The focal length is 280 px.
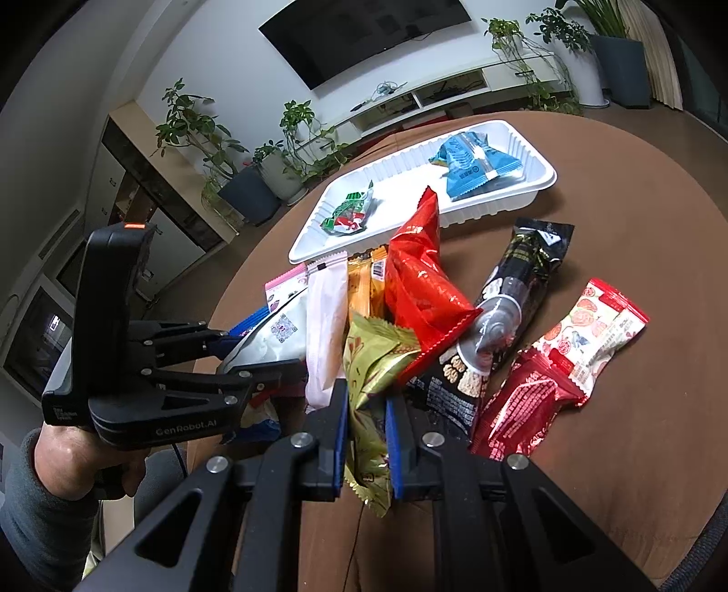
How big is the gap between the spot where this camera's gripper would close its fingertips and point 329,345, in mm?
41

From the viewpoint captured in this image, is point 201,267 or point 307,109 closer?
point 307,109

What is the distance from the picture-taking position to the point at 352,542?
0.109 metres

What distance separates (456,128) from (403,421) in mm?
446

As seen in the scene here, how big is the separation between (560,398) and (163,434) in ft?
0.569

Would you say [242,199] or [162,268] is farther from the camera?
[162,268]

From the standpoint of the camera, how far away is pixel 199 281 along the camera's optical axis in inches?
96.31

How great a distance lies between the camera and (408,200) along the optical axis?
11.06 inches

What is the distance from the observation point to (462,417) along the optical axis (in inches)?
4.30

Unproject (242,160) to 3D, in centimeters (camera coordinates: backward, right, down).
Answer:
(-193.7, -104.3, -131.1)

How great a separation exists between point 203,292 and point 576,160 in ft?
8.459

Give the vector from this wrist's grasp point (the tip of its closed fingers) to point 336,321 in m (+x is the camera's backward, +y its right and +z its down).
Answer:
(-0.031, -0.018, -0.033)

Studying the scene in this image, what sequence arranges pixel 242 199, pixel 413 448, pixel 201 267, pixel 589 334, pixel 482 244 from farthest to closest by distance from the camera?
1. pixel 201 267
2. pixel 242 199
3. pixel 482 244
4. pixel 589 334
5. pixel 413 448

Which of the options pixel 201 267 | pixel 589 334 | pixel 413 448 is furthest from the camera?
pixel 201 267

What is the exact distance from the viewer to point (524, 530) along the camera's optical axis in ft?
0.134

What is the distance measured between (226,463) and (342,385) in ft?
0.189

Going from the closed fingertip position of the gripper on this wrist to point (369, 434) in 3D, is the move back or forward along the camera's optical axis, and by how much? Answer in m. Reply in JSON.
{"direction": "back", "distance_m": 0.024}

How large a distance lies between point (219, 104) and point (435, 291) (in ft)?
8.526

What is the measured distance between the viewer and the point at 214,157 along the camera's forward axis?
183.9cm

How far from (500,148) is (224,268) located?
7.730 ft

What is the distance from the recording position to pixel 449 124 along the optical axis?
0.375 m

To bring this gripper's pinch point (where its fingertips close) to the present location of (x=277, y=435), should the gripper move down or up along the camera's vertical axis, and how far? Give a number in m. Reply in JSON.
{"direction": "down", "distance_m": 0.042}

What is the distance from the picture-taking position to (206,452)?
0.210m

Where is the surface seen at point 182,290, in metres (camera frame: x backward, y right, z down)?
(-2.748, -2.131, -0.297)

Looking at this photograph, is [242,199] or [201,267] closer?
[242,199]

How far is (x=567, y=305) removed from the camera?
0.411 feet

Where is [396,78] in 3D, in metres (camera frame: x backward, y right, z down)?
(-1.388, 0.217, -1.627)
